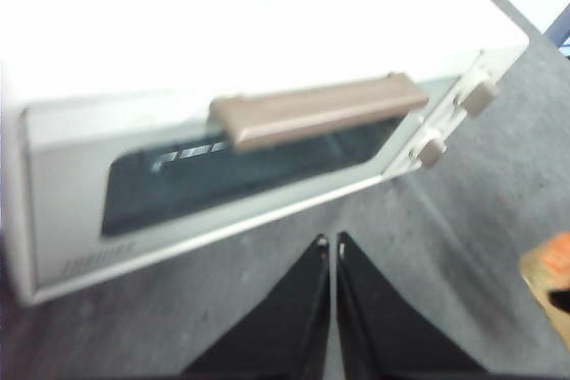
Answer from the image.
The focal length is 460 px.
- In the real world, how wide is the handle (centimetres)?
= 2.5
- The handle is how far from the camera (centimetres)?
= 21.7
